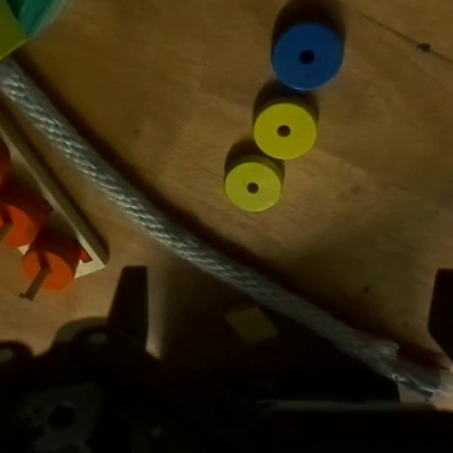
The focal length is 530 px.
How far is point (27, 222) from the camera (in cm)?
34.6
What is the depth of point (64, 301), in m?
0.43
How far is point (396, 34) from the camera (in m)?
0.27
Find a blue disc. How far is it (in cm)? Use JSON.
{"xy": [307, 56], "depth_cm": 28.0}
